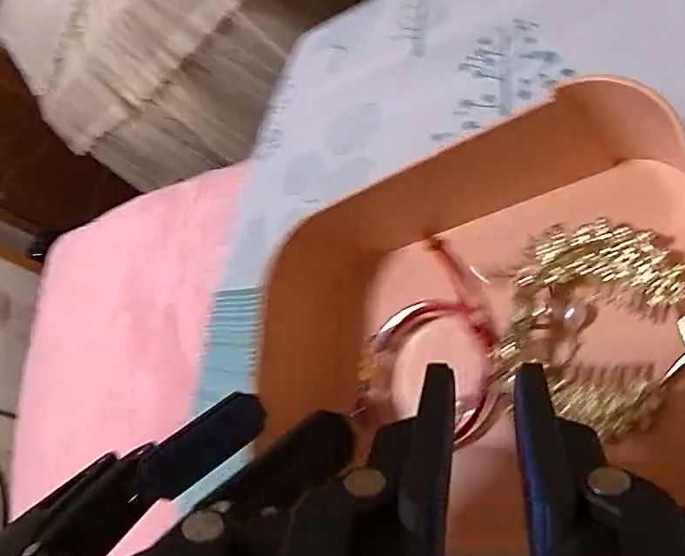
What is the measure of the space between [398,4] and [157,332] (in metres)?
0.583

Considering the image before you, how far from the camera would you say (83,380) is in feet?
3.296

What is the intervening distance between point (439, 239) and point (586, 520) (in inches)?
6.19

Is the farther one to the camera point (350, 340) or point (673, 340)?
point (350, 340)

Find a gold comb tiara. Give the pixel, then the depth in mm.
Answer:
(602,321), 153 mm

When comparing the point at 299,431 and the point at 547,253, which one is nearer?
the point at 299,431

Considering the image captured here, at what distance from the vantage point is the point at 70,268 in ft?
4.491

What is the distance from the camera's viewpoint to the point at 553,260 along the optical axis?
169 millimetres

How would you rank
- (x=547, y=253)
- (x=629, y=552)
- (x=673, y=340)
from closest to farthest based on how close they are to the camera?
1. (x=629, y=552)
2. (x=673, y=340)
3. (x=547, y=253)

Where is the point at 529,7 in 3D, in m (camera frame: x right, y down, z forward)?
(0.087, -0.135, 0.227)

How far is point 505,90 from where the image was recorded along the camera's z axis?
8.69 inches

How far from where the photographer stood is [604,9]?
0.191m

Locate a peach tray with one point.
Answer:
[655,130]

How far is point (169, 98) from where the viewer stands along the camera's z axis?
4.854 feet

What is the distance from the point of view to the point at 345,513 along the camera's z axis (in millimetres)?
80

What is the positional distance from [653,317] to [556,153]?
0.064 metres

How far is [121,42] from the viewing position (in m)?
1.300

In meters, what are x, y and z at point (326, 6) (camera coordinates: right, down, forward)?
(-0.068, -0.632, 1.144)

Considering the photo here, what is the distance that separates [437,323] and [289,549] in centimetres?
14.3
